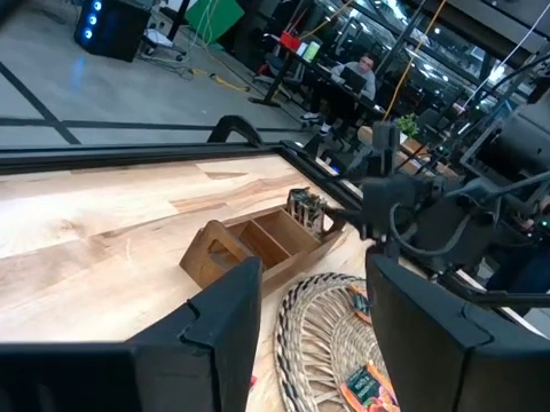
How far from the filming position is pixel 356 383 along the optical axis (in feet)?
1.18

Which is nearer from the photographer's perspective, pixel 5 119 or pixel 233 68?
pixel 5 119

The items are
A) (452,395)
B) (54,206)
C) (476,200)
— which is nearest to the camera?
(452,395)

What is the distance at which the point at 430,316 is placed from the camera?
0.07 meters

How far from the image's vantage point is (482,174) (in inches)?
13.92

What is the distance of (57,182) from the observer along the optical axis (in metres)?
0.37

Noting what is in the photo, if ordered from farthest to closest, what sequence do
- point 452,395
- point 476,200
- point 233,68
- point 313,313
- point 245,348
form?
point 233,68, point 313,313, point 476,200, point 245,348, point 452,395

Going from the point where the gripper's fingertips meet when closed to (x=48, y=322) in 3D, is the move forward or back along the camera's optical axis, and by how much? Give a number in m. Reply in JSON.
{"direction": "forward", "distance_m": 0.147}

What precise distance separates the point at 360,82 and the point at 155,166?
3.41m

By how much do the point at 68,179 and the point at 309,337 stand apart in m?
0.30

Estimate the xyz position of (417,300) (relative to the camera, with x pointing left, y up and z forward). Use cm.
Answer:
(-2.9, -1.9, 7.4)

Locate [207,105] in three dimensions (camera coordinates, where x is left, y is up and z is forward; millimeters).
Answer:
(656, 984, 3674)

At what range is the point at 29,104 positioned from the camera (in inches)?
79.99

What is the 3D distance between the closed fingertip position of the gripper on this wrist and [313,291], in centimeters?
35.8

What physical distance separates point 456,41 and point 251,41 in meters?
2.16

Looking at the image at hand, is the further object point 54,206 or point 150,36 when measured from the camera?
point 150,36

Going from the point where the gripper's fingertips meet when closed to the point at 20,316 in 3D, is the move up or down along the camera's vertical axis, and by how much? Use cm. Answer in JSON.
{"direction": "down", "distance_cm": 5.4}

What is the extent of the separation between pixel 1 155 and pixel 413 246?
0.39 m

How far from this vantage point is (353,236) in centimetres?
68.3

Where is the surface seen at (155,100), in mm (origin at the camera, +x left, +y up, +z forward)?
(976, 865, 3056)

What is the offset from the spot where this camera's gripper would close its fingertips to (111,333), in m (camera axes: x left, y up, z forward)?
(0.133, -0.074, 0.165)

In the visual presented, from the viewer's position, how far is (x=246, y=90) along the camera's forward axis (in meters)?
4.74

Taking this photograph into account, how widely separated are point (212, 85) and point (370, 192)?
423.1cm

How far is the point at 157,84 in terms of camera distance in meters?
3.39

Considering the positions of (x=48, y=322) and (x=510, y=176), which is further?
(x=510, y=176)

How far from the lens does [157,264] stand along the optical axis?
0.36 m

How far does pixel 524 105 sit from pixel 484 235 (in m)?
0.15
